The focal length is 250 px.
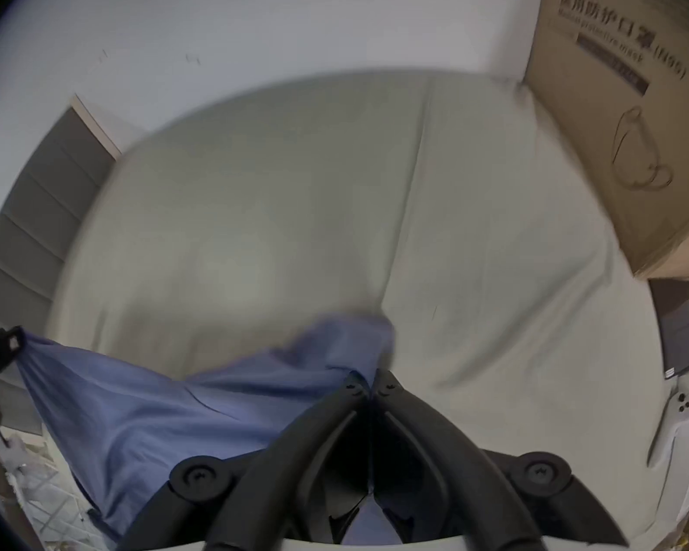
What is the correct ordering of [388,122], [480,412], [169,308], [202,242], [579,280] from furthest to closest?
[388,122], [202,242], [169,308], [579,280], [480,412]

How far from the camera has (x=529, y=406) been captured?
18.0cm

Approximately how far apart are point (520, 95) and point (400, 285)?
0.577 meters

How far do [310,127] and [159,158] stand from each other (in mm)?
465

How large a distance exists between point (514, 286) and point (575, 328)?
3.83 inches

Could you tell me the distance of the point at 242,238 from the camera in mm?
321

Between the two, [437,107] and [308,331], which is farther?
[437,107]

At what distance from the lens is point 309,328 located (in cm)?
25.3

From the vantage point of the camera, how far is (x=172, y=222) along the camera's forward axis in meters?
0.373

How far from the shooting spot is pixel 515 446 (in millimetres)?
167

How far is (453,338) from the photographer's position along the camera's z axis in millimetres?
225

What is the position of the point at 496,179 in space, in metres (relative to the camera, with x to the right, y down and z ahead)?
(0.215, -0.137, 0.289)

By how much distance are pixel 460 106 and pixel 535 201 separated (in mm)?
257

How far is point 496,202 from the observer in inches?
10.81

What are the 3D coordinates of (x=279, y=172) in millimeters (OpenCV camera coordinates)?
(-104, -160, 361)

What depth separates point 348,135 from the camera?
371 millimetres

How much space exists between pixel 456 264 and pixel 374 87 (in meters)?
0.447

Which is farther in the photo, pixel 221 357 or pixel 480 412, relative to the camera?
pixel 221 357

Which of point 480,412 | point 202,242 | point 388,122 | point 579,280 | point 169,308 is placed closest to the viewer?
point 480,412

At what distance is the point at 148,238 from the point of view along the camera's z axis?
375mm

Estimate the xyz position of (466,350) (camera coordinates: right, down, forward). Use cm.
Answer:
(12.0, 7.5, 21.7)

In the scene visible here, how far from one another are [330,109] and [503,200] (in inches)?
14.30
